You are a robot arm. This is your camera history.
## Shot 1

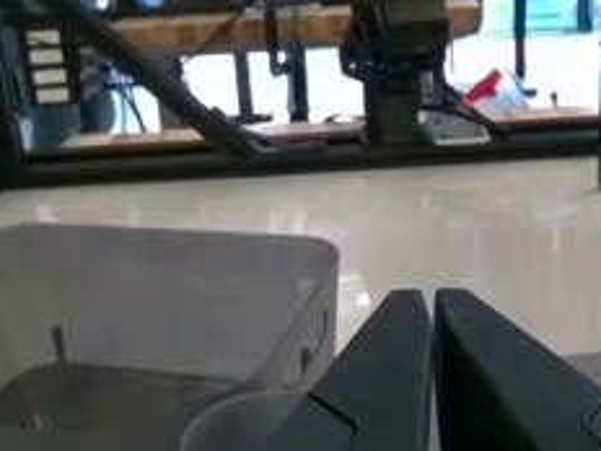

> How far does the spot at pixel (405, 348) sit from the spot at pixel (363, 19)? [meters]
Roughly 0.654 m.
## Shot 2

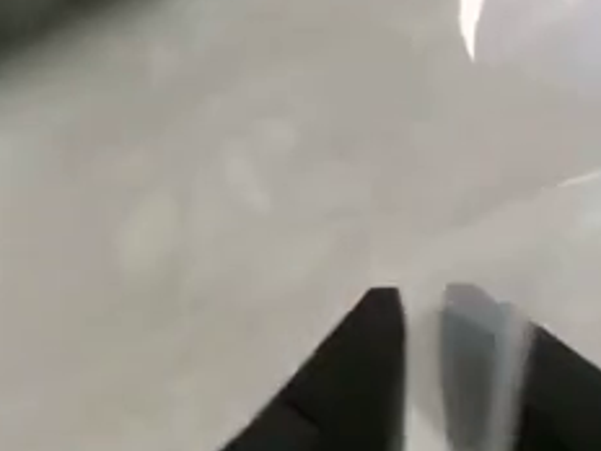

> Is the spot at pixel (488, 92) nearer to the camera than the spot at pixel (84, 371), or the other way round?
The spot at pixel (84, 371).
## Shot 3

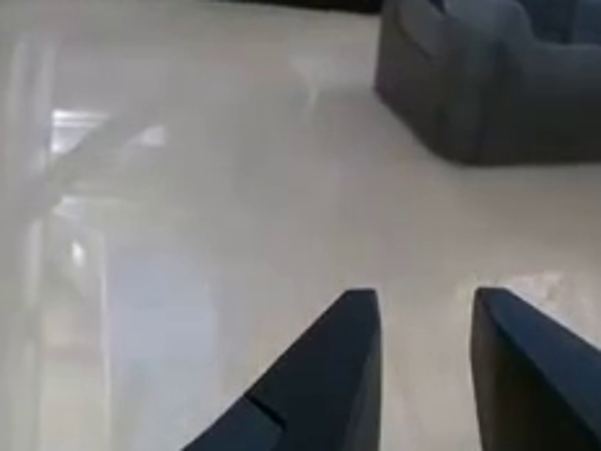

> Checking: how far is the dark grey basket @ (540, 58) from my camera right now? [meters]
Roughly 0.457 m.
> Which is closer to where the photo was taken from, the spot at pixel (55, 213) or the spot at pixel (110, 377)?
The spot at pixel (110, 377).
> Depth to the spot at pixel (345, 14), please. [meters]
Roughly 0.686 m.
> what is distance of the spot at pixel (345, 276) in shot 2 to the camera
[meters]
Roughly 0.151 m.
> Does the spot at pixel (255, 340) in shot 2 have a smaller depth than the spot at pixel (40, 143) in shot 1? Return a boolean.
True
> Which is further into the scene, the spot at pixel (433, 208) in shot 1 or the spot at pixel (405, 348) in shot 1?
The spot at pixel (433, 208) in shot 1.
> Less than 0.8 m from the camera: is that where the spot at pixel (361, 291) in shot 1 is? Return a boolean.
True
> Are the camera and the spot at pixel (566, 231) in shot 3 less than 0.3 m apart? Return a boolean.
False
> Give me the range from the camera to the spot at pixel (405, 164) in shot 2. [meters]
Roughly 0.157 m.
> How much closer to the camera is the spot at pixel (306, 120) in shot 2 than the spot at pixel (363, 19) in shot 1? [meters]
0.562 m.
